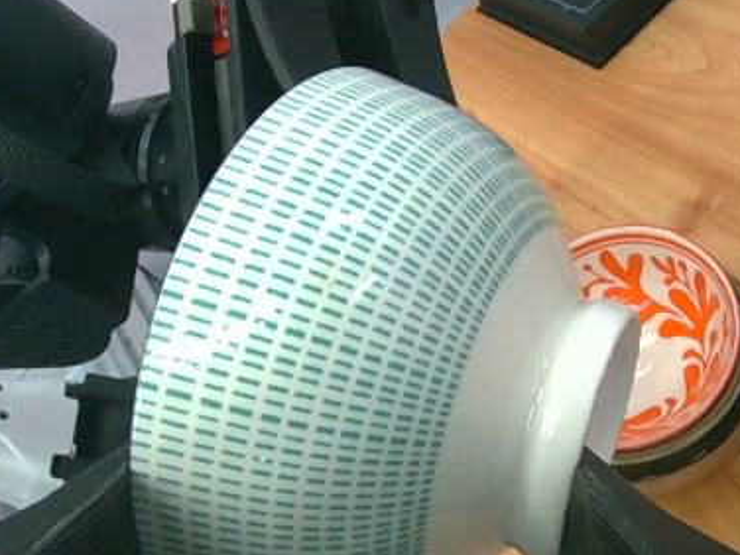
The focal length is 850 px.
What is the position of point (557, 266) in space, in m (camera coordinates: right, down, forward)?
(0.032, -0.002, 0.145)

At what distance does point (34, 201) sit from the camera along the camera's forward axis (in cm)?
29.0

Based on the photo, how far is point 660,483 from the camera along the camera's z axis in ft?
1.276

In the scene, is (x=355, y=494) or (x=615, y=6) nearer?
(x=355, y=494)

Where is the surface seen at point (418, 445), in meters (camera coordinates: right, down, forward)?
(0.007, 0.025, 0.122)

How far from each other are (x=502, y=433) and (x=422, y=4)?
0.149 m

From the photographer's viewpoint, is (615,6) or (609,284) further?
(615,6)

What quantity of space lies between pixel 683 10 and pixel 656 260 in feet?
0.905

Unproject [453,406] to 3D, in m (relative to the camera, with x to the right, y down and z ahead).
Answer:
(0.013, 0.019, 0.125)

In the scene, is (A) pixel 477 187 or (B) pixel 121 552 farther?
(A) pixel 477 187

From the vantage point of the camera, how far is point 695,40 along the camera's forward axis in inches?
23.48

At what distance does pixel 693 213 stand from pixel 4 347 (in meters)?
0.396

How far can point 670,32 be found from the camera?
2.016 ft

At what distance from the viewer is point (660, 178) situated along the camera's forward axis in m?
0.548

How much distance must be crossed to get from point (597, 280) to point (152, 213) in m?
0.256

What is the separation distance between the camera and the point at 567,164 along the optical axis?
1.956 feet

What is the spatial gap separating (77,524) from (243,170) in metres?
0.055

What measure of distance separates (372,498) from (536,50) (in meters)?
0.609

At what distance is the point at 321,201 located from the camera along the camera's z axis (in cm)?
12.5

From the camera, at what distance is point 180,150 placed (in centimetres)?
23.3

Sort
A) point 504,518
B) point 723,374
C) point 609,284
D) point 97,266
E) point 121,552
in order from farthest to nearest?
point 609,284
point 723,374
point 97,266
point 504,518
point 121,552

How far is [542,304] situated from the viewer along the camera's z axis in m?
0.138

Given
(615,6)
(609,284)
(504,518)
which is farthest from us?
(615,6)
